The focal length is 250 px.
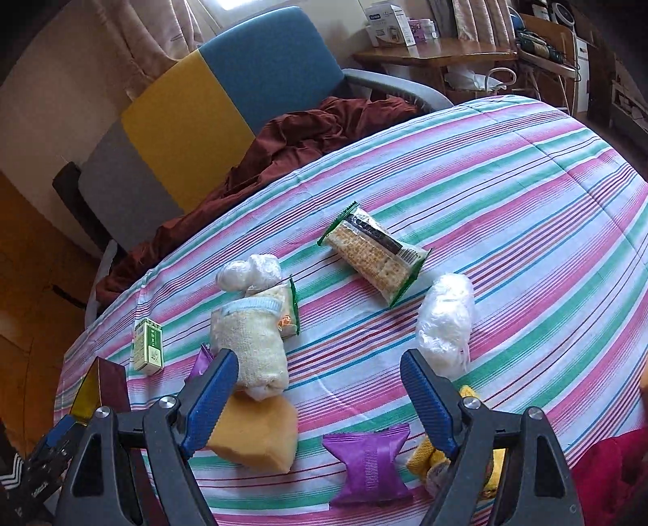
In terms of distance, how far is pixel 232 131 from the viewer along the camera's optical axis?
0.68 m

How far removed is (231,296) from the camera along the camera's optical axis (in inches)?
10.85

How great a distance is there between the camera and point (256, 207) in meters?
0.34

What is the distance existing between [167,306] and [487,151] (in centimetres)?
49.7

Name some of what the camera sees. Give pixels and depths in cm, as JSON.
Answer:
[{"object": "purple snack pack", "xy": [371, 461], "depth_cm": 11.6}, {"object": "rolled cream sock", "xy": [251, 344], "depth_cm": 16.7}, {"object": "cracker pack", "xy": [375, 255], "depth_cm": 20.4}, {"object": "orange sponge", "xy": [259, 435], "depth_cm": 14.1}]

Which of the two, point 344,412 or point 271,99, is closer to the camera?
point 344,412

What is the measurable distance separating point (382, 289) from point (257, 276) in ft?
0.40

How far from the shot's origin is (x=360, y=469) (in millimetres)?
113

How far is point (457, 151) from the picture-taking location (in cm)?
25.4

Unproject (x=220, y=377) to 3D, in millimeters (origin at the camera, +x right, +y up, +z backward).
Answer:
(-41, -40, -93)

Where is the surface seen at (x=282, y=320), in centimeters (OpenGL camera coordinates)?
(-3.1, -3.2, -21.0)

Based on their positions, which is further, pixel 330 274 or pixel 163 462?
pixel 330 274

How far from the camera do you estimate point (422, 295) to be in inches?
7.58

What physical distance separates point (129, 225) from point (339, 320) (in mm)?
1028

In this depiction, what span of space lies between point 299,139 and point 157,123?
1.896 feet

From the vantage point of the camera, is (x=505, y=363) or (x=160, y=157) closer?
(x=505, y=363)

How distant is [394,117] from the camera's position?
410 millimetres

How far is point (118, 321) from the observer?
38.2 cm
